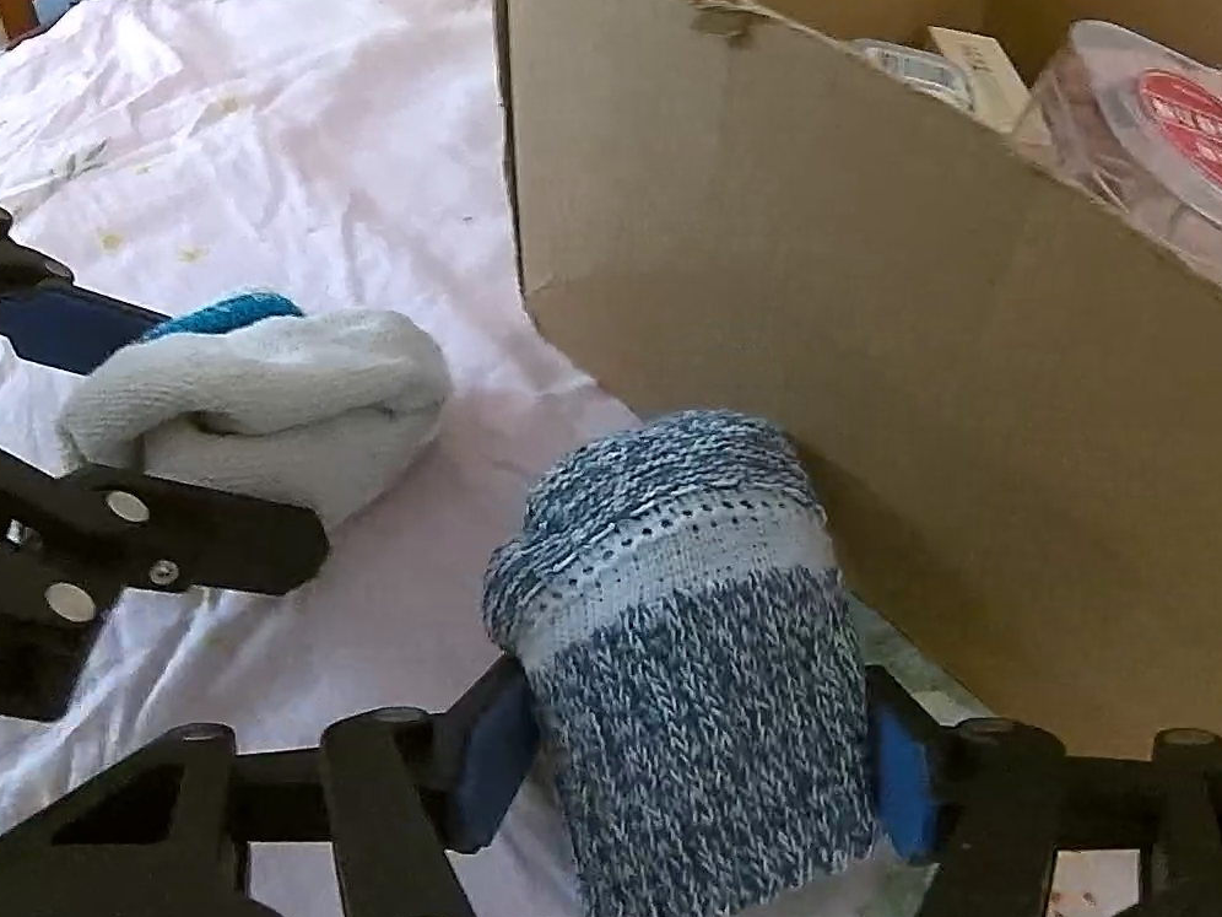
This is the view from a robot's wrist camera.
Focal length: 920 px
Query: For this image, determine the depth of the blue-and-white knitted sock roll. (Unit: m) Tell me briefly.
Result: About 0.125 metres.
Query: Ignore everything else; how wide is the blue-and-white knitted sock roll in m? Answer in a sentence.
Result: It measures about 0.049 metres.
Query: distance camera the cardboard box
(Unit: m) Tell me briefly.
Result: Depth: 0.135 metres.
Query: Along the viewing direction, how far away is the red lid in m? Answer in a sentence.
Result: It's about 0.170 metres away.
